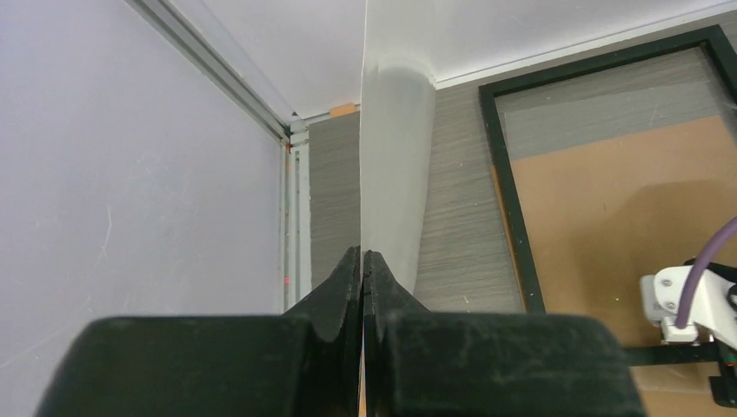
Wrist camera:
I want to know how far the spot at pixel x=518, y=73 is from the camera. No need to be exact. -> Somewhere near 25 in.
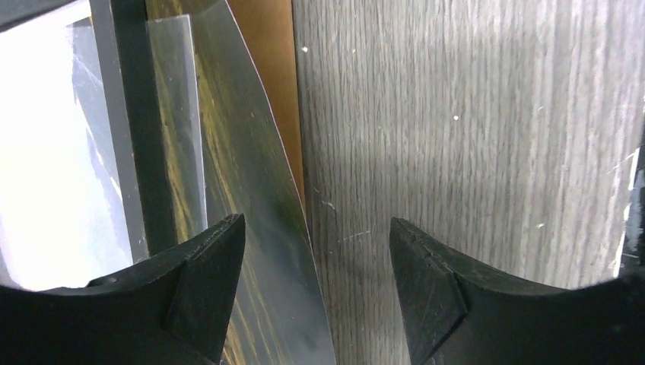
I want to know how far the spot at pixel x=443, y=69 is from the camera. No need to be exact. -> Somewhere near 5 in.
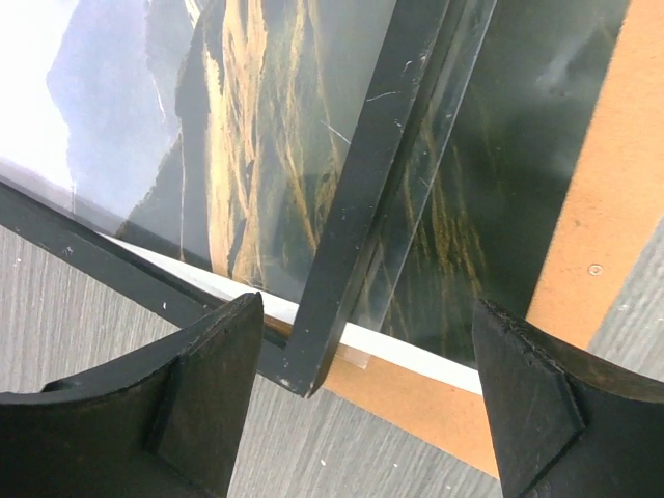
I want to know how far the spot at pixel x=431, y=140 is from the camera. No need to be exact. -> Somewhere near 8 in.
